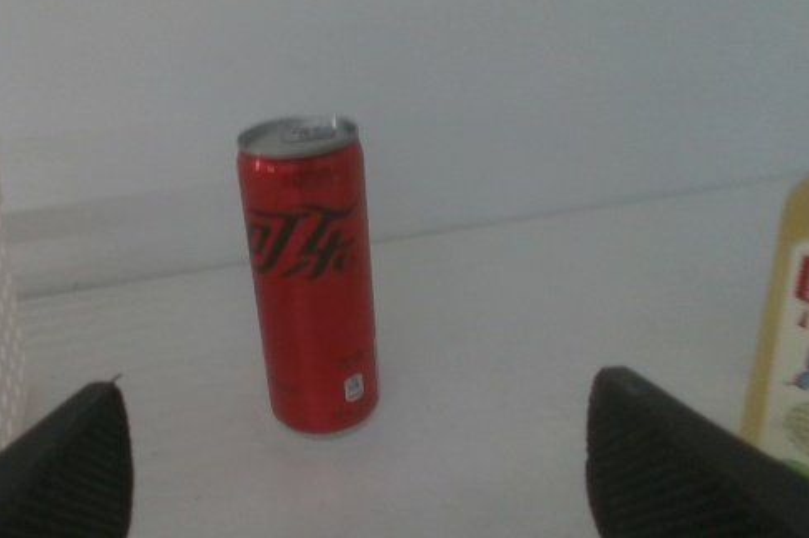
the can forward distance from tips along the gripper's pointing direction: 19 cm
